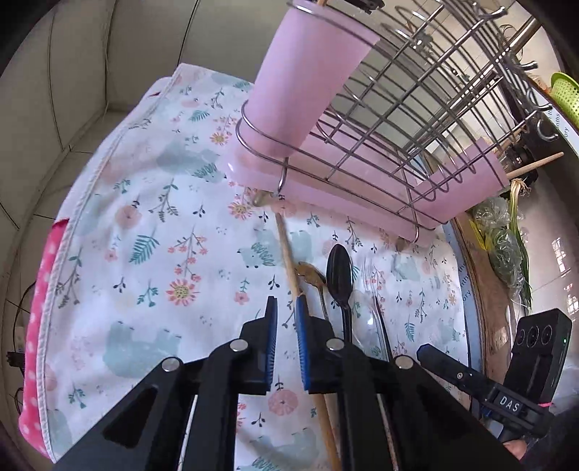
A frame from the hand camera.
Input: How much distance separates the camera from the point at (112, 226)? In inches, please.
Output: 5.0 inches
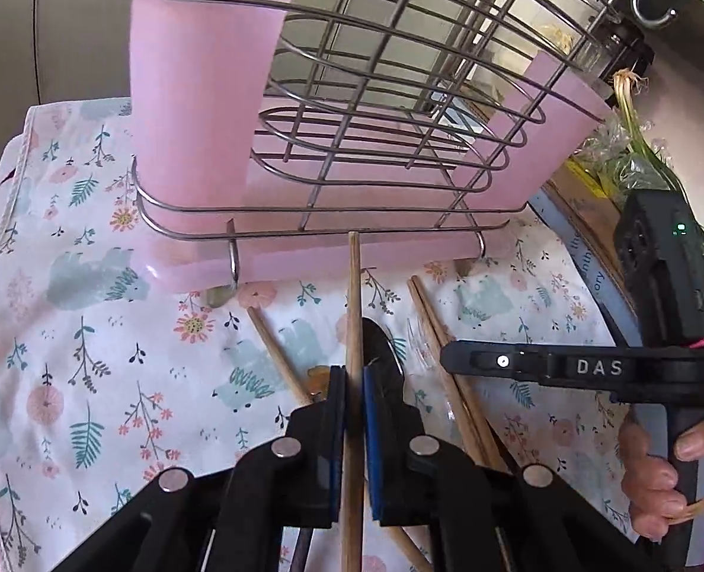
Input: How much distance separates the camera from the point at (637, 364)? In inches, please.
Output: 4.4 inches
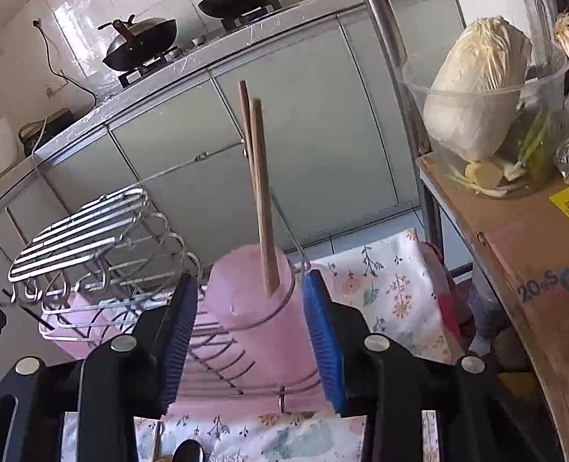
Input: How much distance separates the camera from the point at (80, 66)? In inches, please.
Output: 50.7 inches
